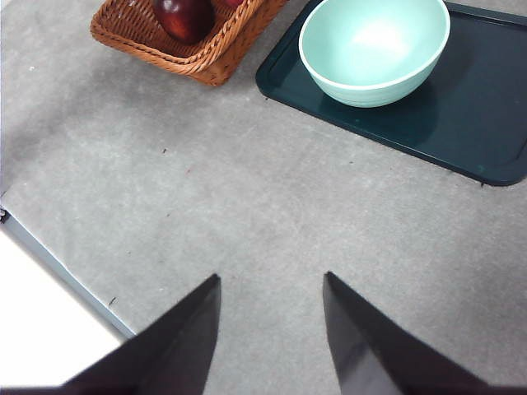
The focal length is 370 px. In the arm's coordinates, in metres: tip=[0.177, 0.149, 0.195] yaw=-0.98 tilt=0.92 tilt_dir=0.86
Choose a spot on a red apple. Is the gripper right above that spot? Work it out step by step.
Red apple: at (187, 20)
Going straight down, the gripper lands at: (350, 348)
Error right in the image ≈ -0.136 m
Error up in the image ≈ 0.337 m
Image right, in the arm's axes = (cos(yaw), sin(yaw)) = (cos(-0.98), sin(-0.98)) = (0.557, -0.830)
Image up, in the arm's axes = (-sin(yaw), cos(yaw)) = (0.830, 0.557)
Move = error right * image right + error up * image up = -0.136 * (0.557, -0.830) + 0.337 * (0.830, 0.557) = (0.204, 0.301) m
Target = tip + move = (0.177, 0.149) + (0.204, 0.301) = (0.381, 0.450) m
Distance to move = sqrt(0.204^2 + 0.301^2) = 0.364 m
Lined up (within 0.02 m)? 0.364 >= 0.02, so no
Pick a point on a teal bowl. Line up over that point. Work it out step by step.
Teal bowl: at (368, 51)
Going straight down, the gripper lands at: (350, 348)
Error right in the image ≈ 0.047 m
Error up in the image ≈ 0.268 m
Image right, in the arm's axes = (cos(yaw), sin(yaw)) = (cos(-0.98), sin(-0.98)) = (0.557, -0.830)
Image up, in the arm's axes = (-sin(yaw), cos(yaw)) = (0.830, 0.557)
Move = error right * image right + error up * image up = 0.047 * (0.557, -0.830) + 0.268 * (0.830, 0.557) = (0.249, 0.110) m
Target = tip + move = (0.177, 0.149) + (0.249, 0.110) = (0.426, 0.259) m
Distance to move = sqrt(0.249^2 + 0.110^2) = 0.272 m
Already lined up (within 0.02 m)? 0.272 >= 0.02, so no
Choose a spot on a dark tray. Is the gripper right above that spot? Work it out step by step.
Dark tray: at (462, 123)
Going straight down, the gripper lands at: (350, 348)
Error right in the image ≈ 0.112 m
Error up in the image ≈ 0.172 m
Image right, in the arm's axes = (cos(yaw), sin(yaw)) = (cos(-0.98), sin(-0.98)) = (0.557, -0.830)
Image up, in the arm's axes = (-sin(yaw), cos(yaw)) = (0.830, 0.557)
Move = error right * image right + error up * image up = 0.112 * (0.557, -0.830) + 0.172 * (0.830, 0.557) = (0.205, 0.003) m
Target = tip + move = (0.177, 0.149) + (0.205, 0.003) = (0.382, 0.152) m
Distance to move = sqrt(0.205^2 + 0.003^2) = 0.205 m
Lined up (within 0.02 m)? 0.205 >= 0.02, so no
